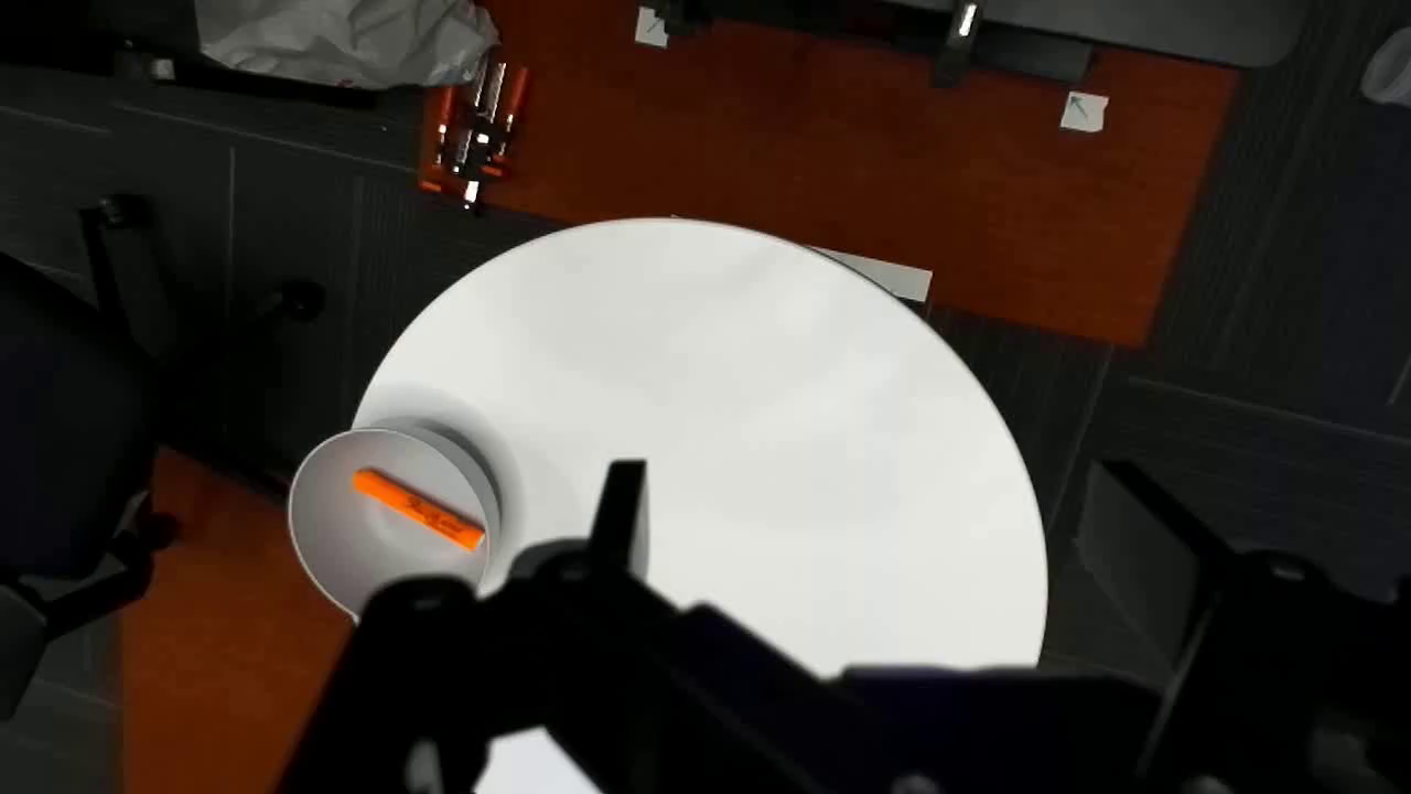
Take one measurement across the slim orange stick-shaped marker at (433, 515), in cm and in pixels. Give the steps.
True size ≈ 12.4 cm
Endpoints: (354, 473), (482, 542)
Size in pixels = √((482 − 354)² + (542 − 473)²) = 145 px
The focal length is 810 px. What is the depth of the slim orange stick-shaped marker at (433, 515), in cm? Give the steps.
Depth = focal length × true size ÷ size in pixels = 810 × 12.4 ÷ 145 = 69.3 cm
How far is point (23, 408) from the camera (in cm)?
122.1
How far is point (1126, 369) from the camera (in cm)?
137.6
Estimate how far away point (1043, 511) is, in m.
1.465
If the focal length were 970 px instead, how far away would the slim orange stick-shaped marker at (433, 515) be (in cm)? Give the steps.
Depth = focal length × true size ÷ size in pixels = 970 × 12.4 ÷ 145 = 83.0 cm
